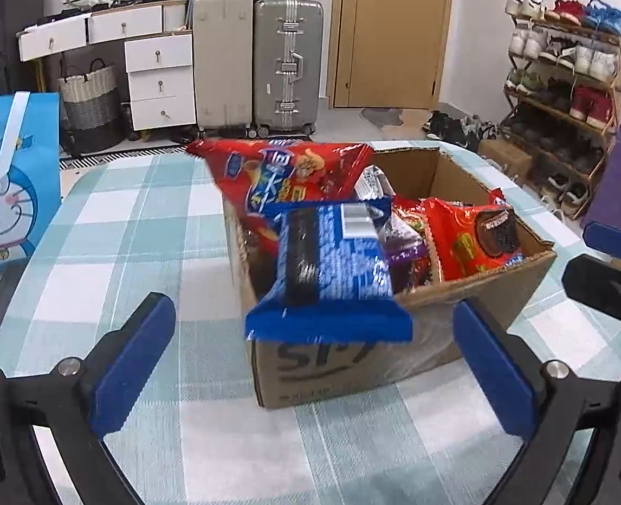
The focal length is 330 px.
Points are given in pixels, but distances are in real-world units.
From the spot at pixel column 448, row 181 to the spot at pixel column 266, row 130 it is 175.1 centimetres.
The spot at pixel column 291, row 161 lies at roughly 21.3 centimetres from the camera.
From the spot at pixel column 62, row 219 to the spot at pixel column 442, row 102 it is 321.2 centimetres.
Straight-line distance, the spot at pixel column 83, row 221 to the spot at pixel column 532, row 93: 228.7 centimetres.
